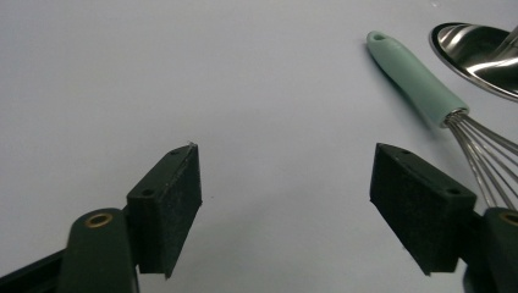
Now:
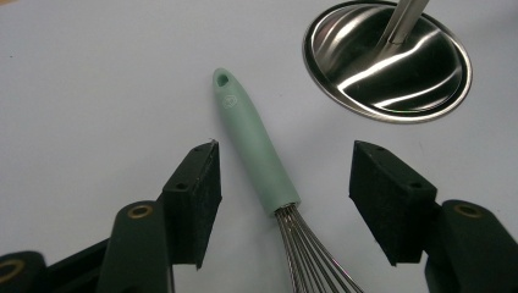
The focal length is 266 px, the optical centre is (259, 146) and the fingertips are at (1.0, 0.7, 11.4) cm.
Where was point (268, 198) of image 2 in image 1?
[436, 107]
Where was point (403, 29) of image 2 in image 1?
out of view
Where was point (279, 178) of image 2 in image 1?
[446, 93]
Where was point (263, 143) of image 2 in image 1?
[425, 72]
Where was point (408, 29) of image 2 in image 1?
out of view
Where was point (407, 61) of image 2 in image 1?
out of view
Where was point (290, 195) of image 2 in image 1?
[458, 104]
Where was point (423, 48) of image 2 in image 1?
out of view
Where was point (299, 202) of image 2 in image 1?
[467, 109]
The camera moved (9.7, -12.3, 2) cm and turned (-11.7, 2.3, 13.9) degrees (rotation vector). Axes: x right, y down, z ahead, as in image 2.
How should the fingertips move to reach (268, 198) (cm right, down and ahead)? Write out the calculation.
Same point in image 1: (436, 107)
Lens distortion: small
Without the rotation = (436, 107) rotated by (11.7, -2.3, -13.9) degrees = (411, 8)
Disparity in y = 8 - 198 = -190 px
Pixels from centre = 8 - 146 = -138 px
Depth = (focal length · move down - pixels from centre · move ahead) / disparity = (266 · (-12.3) - (-138) · 2) / (-190) = (-3271.8 - (-276)) / (-190) = -2995.8 / (-190) = 15.8 cm
Right of the camera = (x - centre x) · depth / focal length = (268 - 259) · 15.8 / 266 = 0.5 cm
Down from the camera = (y - centre y) · depth / focal length = (198 - 146) · 15.8 / 266 = 3.1 cm
From the fingertips = (right, down, depth) - fingertips = (0.5, 3.1, 15.8) - (1.0, 0.7, 11.4) = (-0.5, 2.4, 4.4) cm
If I closed now, would that point be between the fingertips? no
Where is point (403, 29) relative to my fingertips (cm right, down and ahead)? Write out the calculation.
Same point in image 1: out of view, so can't triangulate
Depth by eye ≈ 21.3 cm
Right of the camera ≈ 11.7 cm
Down from the camera ≈ -9.5 cm
From the fingertips = (right, down, depth) - fingertips = (11.7, -9.5, 21.3) - (1.0, 0.7, 11.4) = (10.7, -10.2, 9.9) cm
If I closed now, would that point be between the fingertips? no
